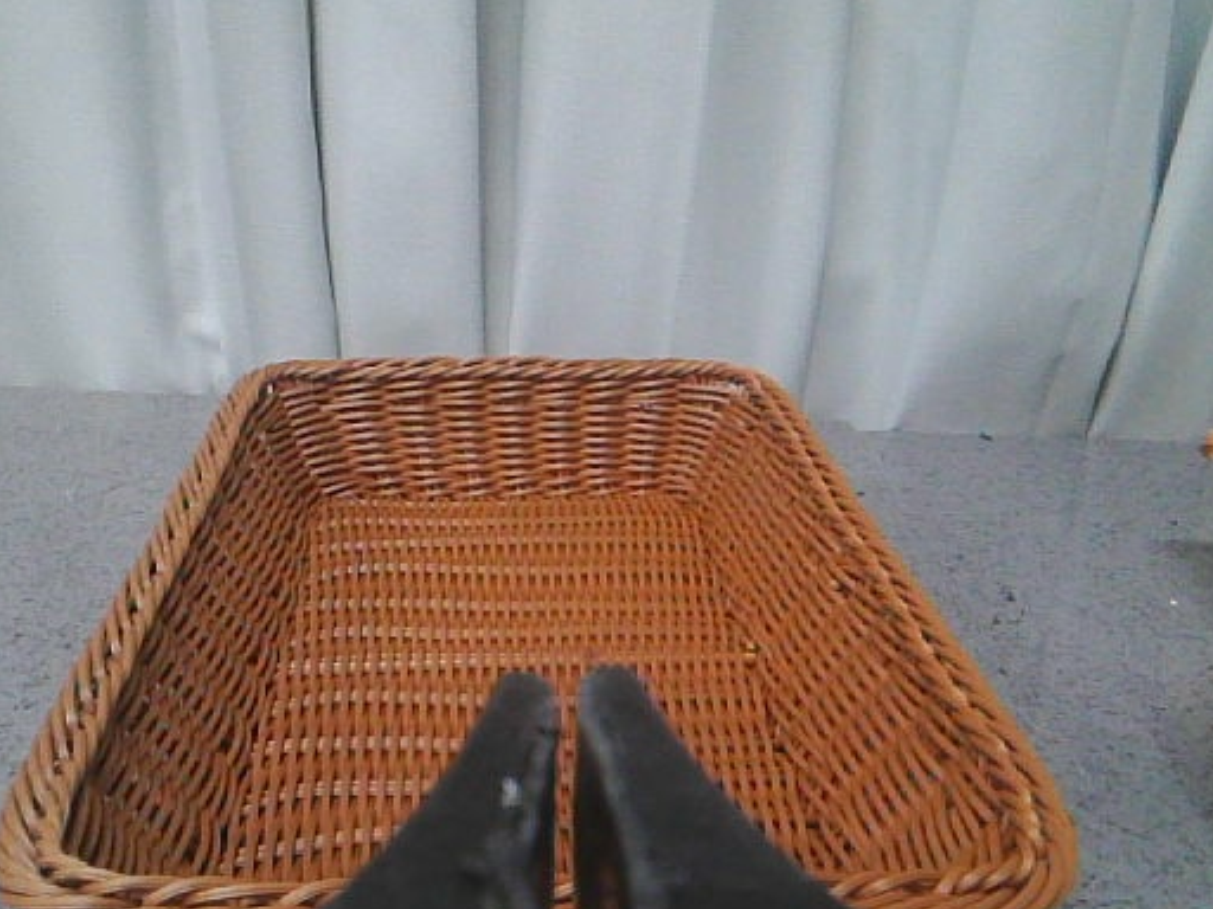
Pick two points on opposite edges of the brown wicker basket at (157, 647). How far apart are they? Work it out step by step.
Actual size ≈ 24.2 cm
Edges: (64, 685), (944, 628)
Size in pixels = √((944 - 64)² + (685 - 628)²) = 882 px
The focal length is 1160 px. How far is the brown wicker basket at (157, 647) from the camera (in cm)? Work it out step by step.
Distance from the camera = focal length · actual size / size in pixels = 1160 · 24.2 / 882 = 31.8 cm
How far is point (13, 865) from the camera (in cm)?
24.1
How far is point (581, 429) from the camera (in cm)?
53.7
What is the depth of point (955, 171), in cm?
60.1
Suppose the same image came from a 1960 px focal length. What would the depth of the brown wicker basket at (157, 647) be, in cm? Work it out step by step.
Distance from the camera = focal length · actual size / size in pixels = 1960 · 24.2 / 882 = 53.8 cm
